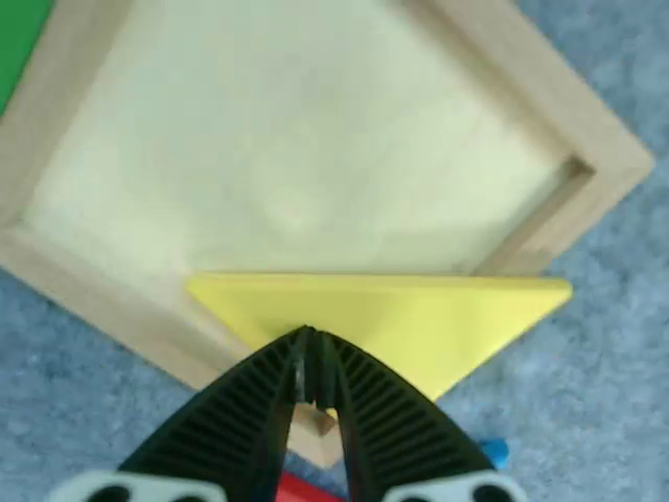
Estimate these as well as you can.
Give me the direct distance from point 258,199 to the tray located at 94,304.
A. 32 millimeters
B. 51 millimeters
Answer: B.
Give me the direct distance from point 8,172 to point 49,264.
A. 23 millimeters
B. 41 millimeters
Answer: A.
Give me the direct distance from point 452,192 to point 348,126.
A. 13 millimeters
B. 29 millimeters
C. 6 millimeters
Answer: B.
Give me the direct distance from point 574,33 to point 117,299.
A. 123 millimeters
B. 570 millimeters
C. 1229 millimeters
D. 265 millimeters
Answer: A.
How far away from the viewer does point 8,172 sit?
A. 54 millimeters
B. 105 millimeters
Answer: B.
